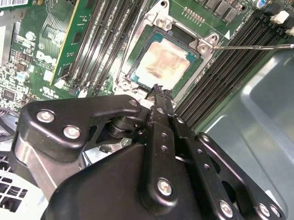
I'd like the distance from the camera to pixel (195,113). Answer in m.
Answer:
0.215 metres.
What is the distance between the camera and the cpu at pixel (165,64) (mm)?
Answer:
175 millimetres.
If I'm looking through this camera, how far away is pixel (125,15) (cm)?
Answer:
15.7 centimetres.
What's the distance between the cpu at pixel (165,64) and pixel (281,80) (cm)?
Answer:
10.8 centimetres.
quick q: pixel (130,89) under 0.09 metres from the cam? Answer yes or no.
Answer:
No.
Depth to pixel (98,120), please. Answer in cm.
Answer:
9.0 centimetres.
